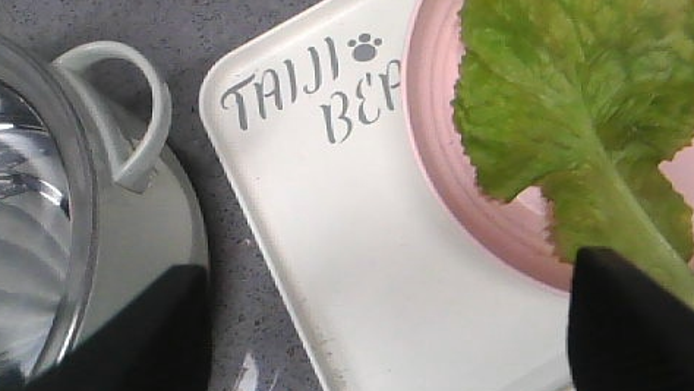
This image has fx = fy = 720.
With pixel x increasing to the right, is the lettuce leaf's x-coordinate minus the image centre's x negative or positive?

Positive.

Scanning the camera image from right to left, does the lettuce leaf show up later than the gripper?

No.

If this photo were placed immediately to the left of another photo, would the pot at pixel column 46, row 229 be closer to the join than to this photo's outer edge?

No.

